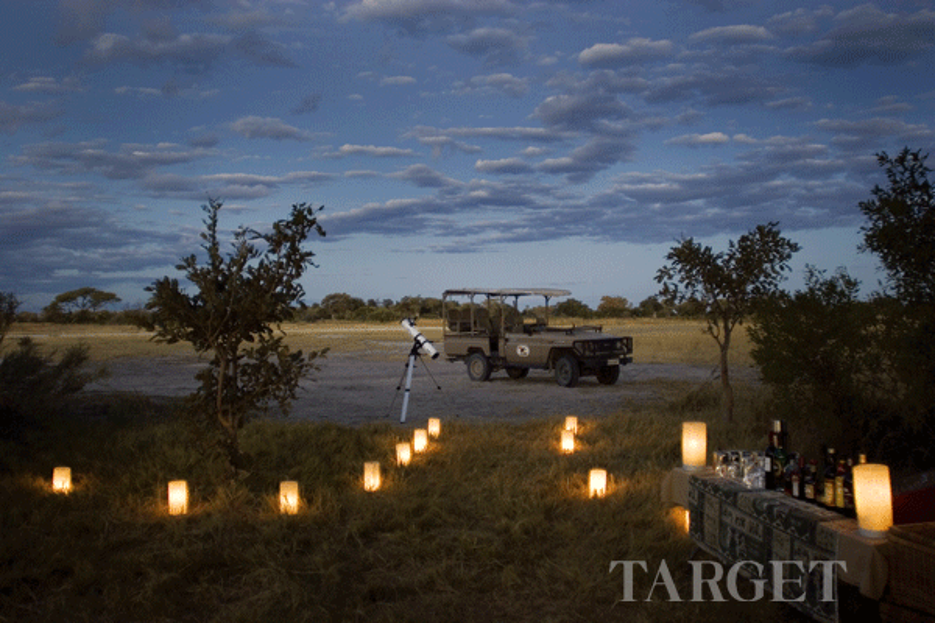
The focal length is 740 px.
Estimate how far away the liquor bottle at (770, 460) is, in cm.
462.5
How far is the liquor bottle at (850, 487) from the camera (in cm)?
407.8
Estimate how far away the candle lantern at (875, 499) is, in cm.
327.9
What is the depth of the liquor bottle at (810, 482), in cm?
441.0
